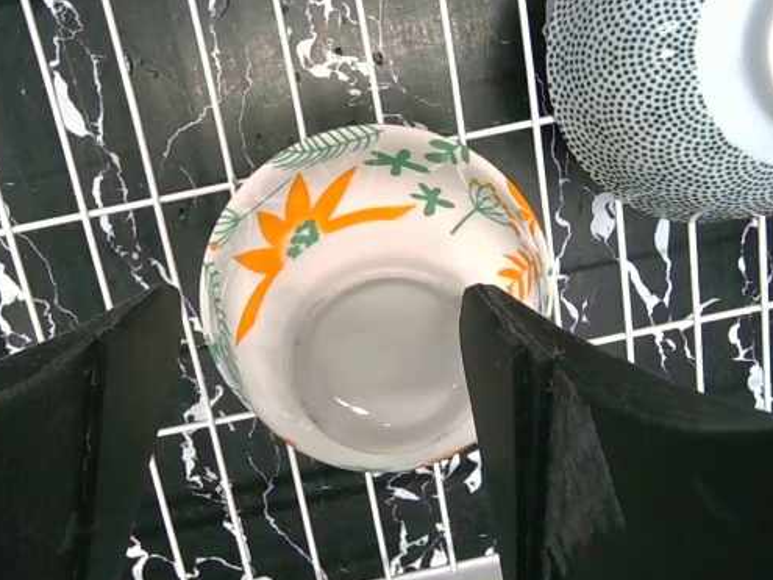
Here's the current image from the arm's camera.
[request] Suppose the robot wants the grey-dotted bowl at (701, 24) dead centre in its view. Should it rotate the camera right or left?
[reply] right
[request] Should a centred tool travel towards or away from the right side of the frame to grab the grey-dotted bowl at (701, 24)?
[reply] towards
